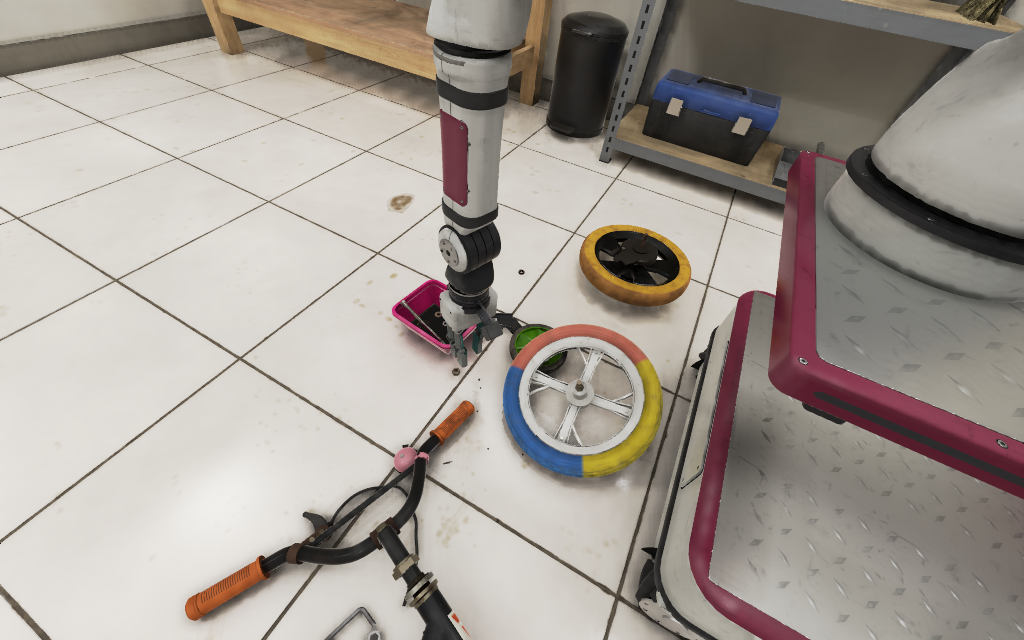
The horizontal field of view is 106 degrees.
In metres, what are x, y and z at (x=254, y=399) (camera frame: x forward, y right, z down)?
(0.722, -0.478, 0.148)

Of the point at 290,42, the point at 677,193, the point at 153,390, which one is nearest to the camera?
the point at 153,390

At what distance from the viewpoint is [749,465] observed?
0.476 metres

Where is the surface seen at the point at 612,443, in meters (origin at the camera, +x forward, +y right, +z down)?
(0.660, 0.171, 0.210)

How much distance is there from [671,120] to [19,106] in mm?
2254

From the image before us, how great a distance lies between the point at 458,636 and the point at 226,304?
807 millimetres

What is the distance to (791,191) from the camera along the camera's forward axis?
0.396 meters

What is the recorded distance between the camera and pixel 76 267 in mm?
889

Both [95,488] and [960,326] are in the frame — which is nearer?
[960,326]

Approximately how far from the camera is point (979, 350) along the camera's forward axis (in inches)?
9.75

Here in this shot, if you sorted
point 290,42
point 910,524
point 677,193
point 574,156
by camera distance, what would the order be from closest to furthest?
point 910,524, point 677,193, point 574,156, point 290,42

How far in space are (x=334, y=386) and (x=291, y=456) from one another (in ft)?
0.468

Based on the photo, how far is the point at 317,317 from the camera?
862mm

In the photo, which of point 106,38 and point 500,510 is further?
point 106,38

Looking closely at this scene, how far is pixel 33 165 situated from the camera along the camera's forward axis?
1125 mm

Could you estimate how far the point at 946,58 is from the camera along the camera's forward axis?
1.182m

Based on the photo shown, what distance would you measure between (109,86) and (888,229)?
2.352 meters

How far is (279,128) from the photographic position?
4.635 feet

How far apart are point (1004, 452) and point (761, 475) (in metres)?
0.298

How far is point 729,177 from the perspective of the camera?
131.4cm

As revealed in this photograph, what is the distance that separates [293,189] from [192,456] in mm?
824

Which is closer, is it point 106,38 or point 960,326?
point 960,326

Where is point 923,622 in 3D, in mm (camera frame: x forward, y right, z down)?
(385, 407, 300)
